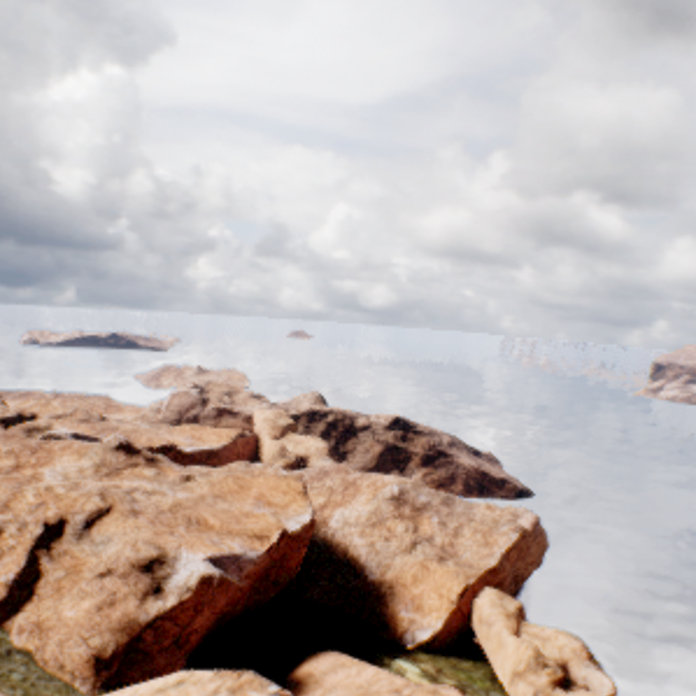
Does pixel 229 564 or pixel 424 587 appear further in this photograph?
pixel 424 587

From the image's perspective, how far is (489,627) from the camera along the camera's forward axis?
53528 mm

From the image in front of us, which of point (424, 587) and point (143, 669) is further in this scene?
point (424, 587)

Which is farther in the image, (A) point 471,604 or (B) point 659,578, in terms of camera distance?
(B) point 659,578

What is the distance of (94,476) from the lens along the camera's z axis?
63084 mm

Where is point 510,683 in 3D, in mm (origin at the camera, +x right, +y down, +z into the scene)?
(10825, 22923, 49094)

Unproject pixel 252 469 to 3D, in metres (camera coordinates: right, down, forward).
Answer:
(-9.36, 12.28, 70.80)

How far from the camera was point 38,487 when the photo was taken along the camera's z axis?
4993cm

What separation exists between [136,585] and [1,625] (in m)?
7.04

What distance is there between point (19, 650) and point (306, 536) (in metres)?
22.1

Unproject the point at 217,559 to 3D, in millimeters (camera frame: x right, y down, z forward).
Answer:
(-7746, 12796, 42725)

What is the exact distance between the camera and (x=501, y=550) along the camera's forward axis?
207 ft

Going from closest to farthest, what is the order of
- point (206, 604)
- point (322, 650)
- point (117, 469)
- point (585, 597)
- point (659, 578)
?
point (206, 604) → point (322, 650) → point (117, 469) → point (585, 597) → point (659, 578)

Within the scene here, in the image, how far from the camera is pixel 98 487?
171 ft

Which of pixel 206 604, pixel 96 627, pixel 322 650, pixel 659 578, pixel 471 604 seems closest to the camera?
pixel 96 627

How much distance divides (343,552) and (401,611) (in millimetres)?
9973

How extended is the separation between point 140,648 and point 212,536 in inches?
511

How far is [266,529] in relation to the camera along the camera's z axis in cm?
4967

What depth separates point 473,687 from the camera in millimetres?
48855

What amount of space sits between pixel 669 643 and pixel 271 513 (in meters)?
36.2

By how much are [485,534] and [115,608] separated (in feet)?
126

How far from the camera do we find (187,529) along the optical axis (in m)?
50.4

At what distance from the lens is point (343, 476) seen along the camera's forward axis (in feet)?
257
